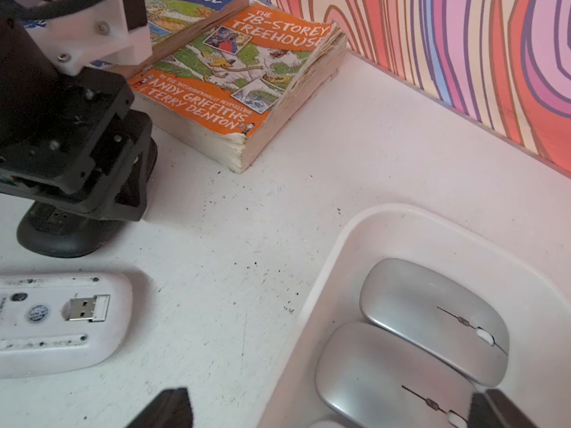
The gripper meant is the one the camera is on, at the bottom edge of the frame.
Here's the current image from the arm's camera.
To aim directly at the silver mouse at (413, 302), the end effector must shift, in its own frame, down.
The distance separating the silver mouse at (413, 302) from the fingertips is 17.8 centimetres.
